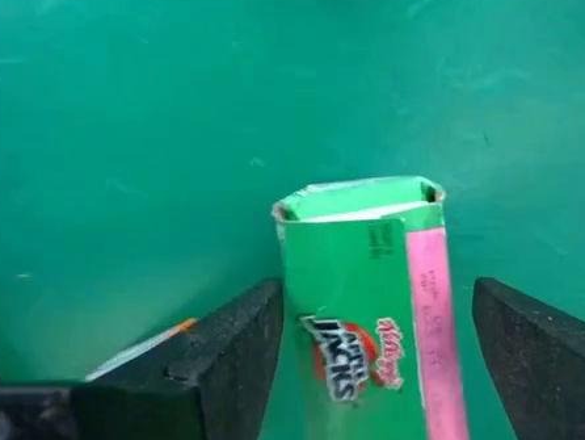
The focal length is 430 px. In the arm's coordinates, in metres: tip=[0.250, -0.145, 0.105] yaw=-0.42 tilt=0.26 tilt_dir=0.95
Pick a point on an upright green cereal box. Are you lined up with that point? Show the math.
Upright green cereal box: pixel (363, 302)
Where the gripper would land: (380, 295)
Offset right in the image ≈ -0.005 m
Offset up in the image ≈ 0.000 m
Image right, in the arm's axes = (cos(yaw), sin(yaw)) = (cos(-0.42), sin(-0.42)) = (0.913, -0.408)
Image up, in the arm's axes = (-sin(yaw), cos(yaw)) = (0.408, 0.913)
Move = offset right * image right + offset up * image up = -0.005 * (0.913, -0.408) + 0.000 * (0.408, 0.913) = (-0.005, 0.002) m
Goal = tip + move = (0.250, -0.145) + (-0.005, 0.002) = (0.245, -0.143) m
Distance to move = sqrt((-0.005)^2 + 0.002^2) = 0.005 m
Lined up (within 0.02 m)? 0.005 < 0.02, so yes
